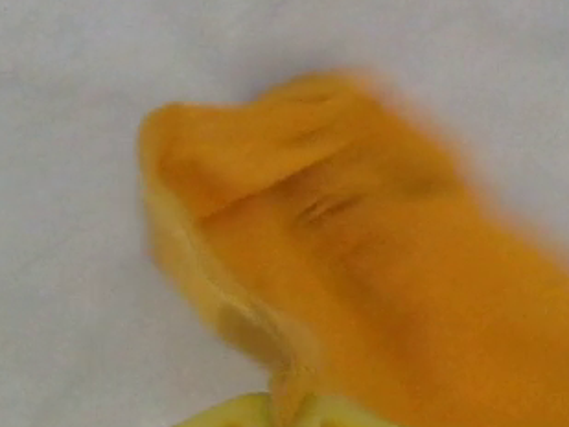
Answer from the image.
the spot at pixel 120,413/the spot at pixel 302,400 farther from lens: The spot at pixel 120,413.
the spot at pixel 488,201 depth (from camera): 378 mm.
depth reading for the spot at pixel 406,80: 378 mm.
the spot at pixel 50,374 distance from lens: 332 mm.
